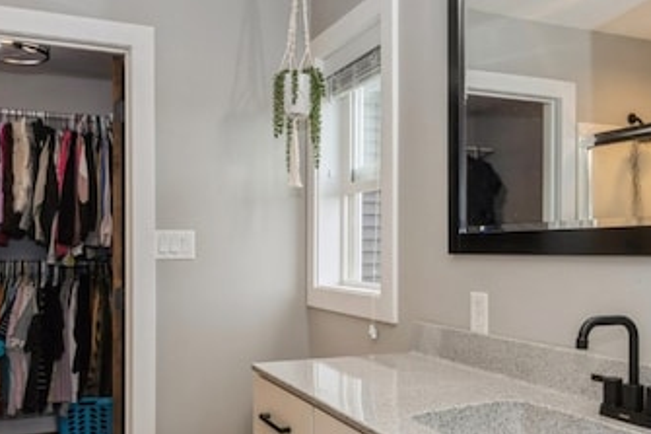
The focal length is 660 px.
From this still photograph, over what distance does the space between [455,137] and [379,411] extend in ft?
2.96

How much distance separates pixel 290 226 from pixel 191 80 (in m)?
0.74

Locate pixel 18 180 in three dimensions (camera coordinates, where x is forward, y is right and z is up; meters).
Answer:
(3.87, -1.76, 0.21)

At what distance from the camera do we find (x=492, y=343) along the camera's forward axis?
1754mm

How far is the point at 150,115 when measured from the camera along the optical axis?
2.69 metres

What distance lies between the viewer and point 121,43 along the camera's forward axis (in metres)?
2.68

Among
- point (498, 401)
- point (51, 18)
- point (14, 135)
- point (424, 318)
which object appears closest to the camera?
point (498, 401)

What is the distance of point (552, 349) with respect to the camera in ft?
5.13

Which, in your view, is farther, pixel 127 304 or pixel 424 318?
pixel 127 304

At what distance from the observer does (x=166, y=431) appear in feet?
8.73

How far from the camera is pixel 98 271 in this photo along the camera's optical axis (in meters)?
4.12

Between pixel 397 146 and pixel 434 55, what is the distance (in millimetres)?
327

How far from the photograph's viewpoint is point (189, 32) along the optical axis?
2.82 m

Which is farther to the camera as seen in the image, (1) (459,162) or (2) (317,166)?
(2) (317,166)

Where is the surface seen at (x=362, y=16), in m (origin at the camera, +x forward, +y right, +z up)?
(2.50, 0.14, 0.74)

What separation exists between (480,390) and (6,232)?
3.19 m

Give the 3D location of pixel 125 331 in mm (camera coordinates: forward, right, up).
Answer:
(2653, -803, -464)

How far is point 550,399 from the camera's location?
1462 mm

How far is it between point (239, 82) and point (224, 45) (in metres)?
0.16

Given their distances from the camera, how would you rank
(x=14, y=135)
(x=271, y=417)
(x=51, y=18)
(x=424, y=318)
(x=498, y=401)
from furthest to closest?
(x=14, y=135), (x=51, y=18), (x=424, y=318), (x=271, y=417), (x=498, y=401)

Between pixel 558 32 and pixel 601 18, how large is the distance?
0.13 m

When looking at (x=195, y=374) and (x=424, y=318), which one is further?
(x=195, y=374)

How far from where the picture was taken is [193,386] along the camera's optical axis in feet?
8.92
